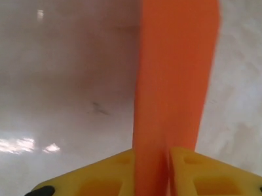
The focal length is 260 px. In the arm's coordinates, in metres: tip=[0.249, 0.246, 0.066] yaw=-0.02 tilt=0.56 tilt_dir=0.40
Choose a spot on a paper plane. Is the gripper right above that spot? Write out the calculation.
Paper plane: pixel (176, 33)
Spot straight below the gripper: (105, 104)
Offset right in the picture ~ 0.046 m
Offset up in the picture ~ 0.036 m
Picture right, in the arm's axes = (cos(yaw), sin(yaw)) = (cos(-0.02), sin(-0.02)) = (1.000, -0.020)
Picture up, in the arm's axes = (-sin(yaw), cos(yaw)) = (0.020, 1.000)
Move = offset right * picture right + offset up * picture up = 0.046 * (1.000, -0.020) + 0.036 * (0.020, 1.000) = (0.047, 0.035) m
New position = tip + move = (0.249, 0.246) + (0.047, 0.035) = (0.296, 0.281) m
Distance to move = sqrt(0.047**2 + 0.035**2) = 0.059 m
Lined up (within 0.02 m)? 0.059 >= 0.02, so no
